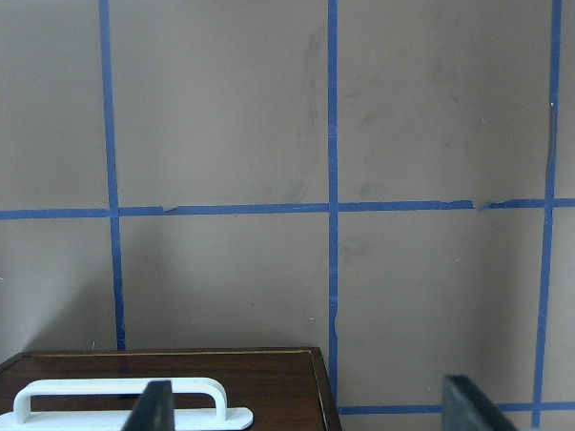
- 29 cm forward along the gripper axis — would that still leave it short of the handle?
A. Yes B. No
- B
- gripper to the handle: go left or go right?
A. left B. right
- A
